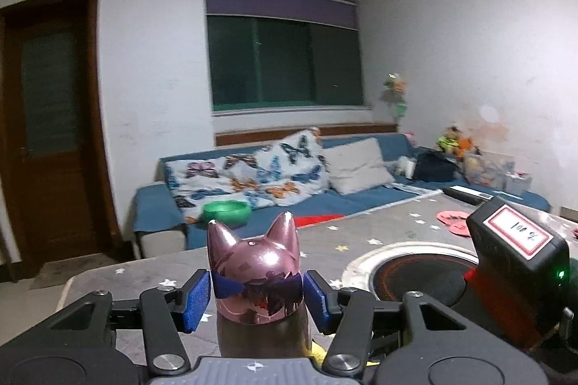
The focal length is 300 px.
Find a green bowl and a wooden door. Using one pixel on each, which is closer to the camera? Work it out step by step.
Green bowl: pixel (226, 212), depth ≈ 169.7 cm
Wooden door: pixel (49, 129), depth ≈ 211.5 cm
Depths: 169.7 < 211.5
Closer to the camera: green bowl
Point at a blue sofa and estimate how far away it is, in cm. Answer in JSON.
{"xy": [333, 196], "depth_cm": 225.0}
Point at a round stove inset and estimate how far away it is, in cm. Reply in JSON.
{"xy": [413, 274], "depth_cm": 45.0}
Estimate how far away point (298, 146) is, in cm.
239.1
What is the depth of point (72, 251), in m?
2.378
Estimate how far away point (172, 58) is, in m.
2.149
